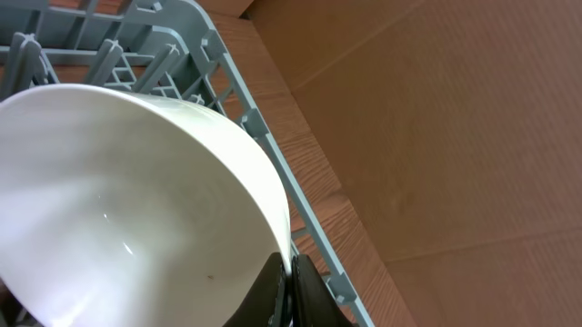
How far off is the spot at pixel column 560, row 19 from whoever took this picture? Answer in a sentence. The spot at pixel column 560, row 19 is at a depth of 0.354 m.
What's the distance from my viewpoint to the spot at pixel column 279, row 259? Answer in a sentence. The spot at pixel column 279, row 259 is at a depth of 0.085 m.
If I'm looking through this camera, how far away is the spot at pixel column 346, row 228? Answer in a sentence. The spot at pixel column 346, row 228 lies at roughly 0.515 m from the camera.
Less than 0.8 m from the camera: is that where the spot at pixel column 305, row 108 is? yes
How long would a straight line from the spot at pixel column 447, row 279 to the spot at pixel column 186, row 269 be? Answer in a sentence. Going straight from the spot at pixel column 447, row 279 to the spot at pixel column 186, row 269 covers 0.503 m.
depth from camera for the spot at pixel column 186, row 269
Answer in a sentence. The spot at pixel column 186, row 269 is at a depth of 0.146 m.
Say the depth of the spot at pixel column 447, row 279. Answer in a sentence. Relative to the camera, the spot at pixel column 447, row 279 sits at a depth of 0.501 m.
